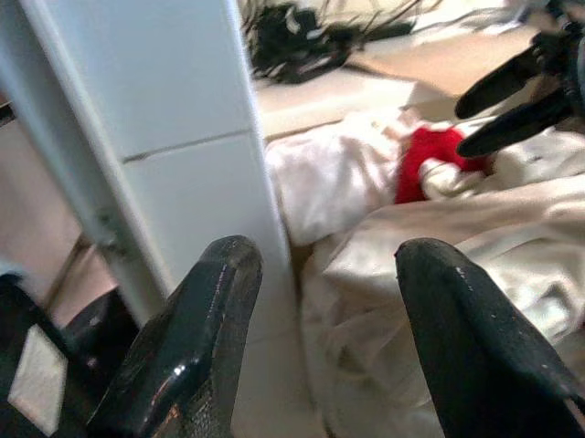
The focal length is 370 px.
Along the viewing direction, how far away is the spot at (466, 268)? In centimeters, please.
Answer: 7.5 centimeters
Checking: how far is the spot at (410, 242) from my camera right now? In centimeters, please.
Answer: 9.9 centimeters
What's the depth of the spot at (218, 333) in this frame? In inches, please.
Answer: 2.4 inches
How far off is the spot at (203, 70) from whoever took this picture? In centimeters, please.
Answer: 26.8 centimeters
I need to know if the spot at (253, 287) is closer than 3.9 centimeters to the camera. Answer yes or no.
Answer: No
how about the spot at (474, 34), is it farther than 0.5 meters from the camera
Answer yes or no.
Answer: Yes
